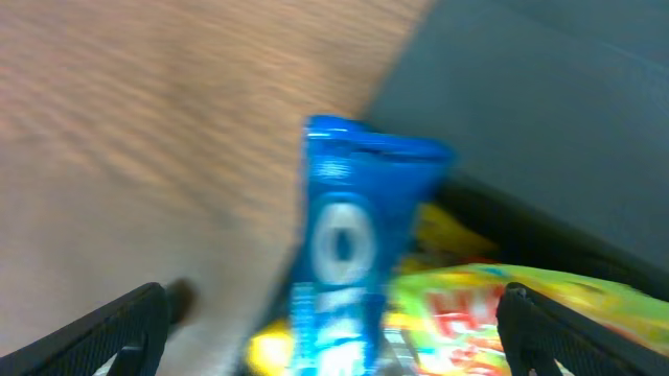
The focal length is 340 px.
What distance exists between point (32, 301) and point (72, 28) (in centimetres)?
20.4

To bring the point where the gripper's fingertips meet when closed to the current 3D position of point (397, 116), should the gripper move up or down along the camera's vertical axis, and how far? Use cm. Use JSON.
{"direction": "up", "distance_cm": 8.5}

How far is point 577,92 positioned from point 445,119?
0.316ft

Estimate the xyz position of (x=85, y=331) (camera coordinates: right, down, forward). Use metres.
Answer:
(-0.048, 0.028, 0.065)

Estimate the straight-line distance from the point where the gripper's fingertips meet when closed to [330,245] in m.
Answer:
0.040

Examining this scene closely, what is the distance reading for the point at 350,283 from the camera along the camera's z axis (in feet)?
0.430

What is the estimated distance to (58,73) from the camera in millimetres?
256

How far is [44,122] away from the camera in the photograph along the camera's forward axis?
25.0cm

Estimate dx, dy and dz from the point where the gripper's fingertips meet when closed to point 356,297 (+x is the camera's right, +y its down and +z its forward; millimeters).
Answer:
(10, 8, 36)

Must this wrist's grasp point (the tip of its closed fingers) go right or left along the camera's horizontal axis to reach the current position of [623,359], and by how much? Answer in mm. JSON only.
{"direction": "right", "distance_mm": 50}

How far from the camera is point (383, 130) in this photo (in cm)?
24.0

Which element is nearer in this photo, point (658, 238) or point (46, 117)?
point (658, 238)

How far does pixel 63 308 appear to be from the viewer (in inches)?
9.02

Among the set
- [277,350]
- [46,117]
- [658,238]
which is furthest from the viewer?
[46,117]

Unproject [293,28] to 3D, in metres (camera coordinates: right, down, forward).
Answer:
(-0.029, -0.119, 0.254)

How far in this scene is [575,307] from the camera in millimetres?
129

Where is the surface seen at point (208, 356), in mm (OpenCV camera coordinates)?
(-81, 112, 221)

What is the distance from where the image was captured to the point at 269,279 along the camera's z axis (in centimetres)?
22.8

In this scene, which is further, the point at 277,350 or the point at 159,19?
the point at 159,19

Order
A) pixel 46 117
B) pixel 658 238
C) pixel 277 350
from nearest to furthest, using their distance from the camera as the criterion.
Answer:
pixel 277 350
pixel 658 238
pixel 46 117

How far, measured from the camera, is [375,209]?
13.0cm

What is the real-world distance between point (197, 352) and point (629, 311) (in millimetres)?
230

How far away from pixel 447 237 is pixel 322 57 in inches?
6.08

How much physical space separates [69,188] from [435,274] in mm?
255

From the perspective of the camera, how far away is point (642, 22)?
0.245m

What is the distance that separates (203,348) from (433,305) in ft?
0.525
